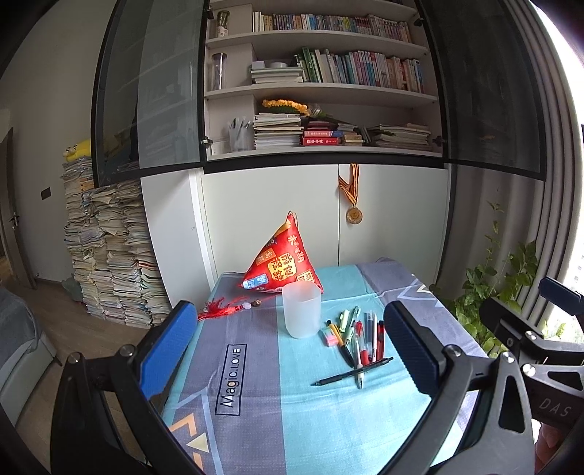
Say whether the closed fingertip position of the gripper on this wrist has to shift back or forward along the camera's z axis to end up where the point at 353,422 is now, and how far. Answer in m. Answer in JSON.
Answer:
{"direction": "forward", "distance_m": 0.099}

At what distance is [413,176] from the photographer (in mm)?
800

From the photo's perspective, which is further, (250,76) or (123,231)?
(123,231)

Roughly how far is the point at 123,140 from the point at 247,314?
0.941 m

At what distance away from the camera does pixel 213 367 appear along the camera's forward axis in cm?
33.8

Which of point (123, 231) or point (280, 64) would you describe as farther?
point (123, 231)

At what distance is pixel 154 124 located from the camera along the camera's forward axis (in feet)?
2.027

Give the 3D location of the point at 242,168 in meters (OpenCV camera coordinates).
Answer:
(-0.188, -0.260, 0.795)

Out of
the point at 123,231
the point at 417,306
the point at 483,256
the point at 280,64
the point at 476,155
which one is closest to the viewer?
the point at 417,306

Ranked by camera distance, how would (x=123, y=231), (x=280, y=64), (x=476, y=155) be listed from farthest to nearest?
(x=123, y=231), (x=280, y=64), (x=476, y=155)

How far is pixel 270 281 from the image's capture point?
510 mm

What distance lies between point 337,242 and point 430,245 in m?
0.467

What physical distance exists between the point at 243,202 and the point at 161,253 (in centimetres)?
41.6

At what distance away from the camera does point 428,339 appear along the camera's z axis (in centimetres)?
7.1

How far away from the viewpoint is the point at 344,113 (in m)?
0.996

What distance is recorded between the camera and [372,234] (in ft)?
2.893

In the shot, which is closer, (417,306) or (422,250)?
(417,306)

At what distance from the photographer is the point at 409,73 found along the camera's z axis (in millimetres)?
767

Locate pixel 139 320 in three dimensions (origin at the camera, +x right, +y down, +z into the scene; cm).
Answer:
(-93.4, 49.9, 105.6)

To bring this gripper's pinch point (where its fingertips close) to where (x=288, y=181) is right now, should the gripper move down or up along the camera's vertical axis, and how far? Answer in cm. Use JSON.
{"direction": "up", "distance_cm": 24.5}

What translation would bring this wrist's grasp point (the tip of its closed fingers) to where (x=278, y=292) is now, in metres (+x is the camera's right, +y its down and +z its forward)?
(-0.039, 0.104, 0.441)

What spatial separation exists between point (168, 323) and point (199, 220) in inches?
31.46

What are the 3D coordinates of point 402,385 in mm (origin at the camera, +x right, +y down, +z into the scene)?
(176, 238, 274)

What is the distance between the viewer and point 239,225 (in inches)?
33.67

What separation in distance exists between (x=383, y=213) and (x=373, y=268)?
29.6 centimetres

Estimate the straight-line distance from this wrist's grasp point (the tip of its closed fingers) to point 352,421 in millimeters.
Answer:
260

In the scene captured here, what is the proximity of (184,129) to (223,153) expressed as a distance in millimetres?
210
